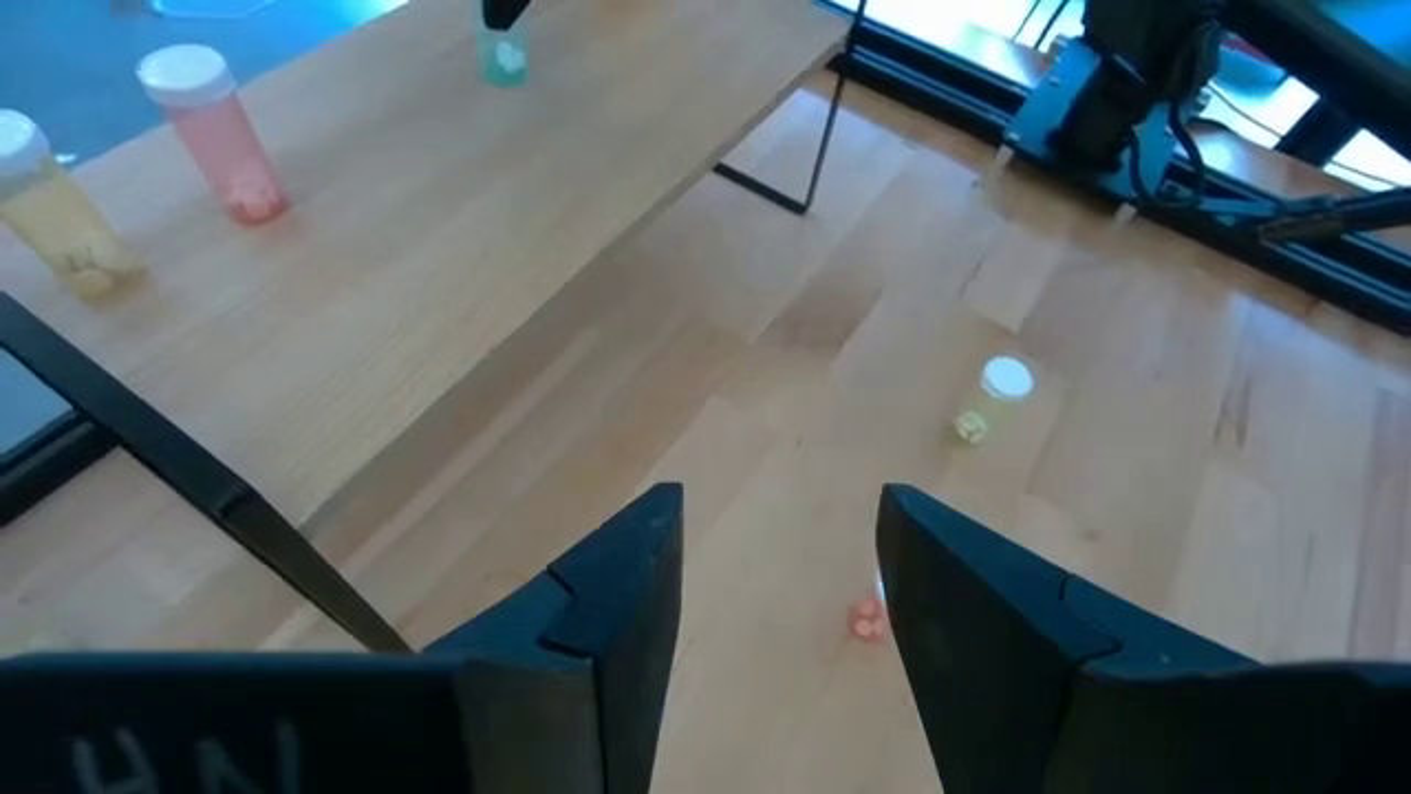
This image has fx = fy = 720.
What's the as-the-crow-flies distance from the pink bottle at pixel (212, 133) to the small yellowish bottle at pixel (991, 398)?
382mm.

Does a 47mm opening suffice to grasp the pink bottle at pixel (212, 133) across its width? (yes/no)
Yes.

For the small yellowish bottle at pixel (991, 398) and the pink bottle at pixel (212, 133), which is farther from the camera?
The small yellowish bottle.

